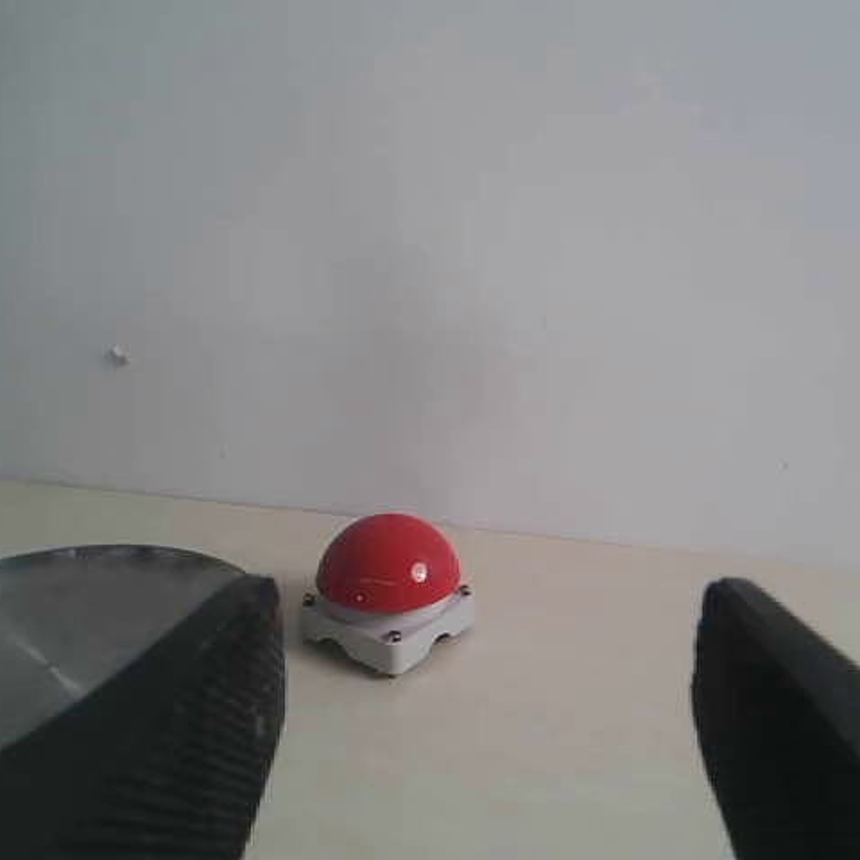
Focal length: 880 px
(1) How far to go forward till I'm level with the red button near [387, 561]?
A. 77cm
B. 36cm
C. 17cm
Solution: B. 36cm
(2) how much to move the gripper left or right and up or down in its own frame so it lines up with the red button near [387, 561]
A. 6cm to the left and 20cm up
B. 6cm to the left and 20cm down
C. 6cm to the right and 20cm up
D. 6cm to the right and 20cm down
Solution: B. 6cm to the left and 20cm down
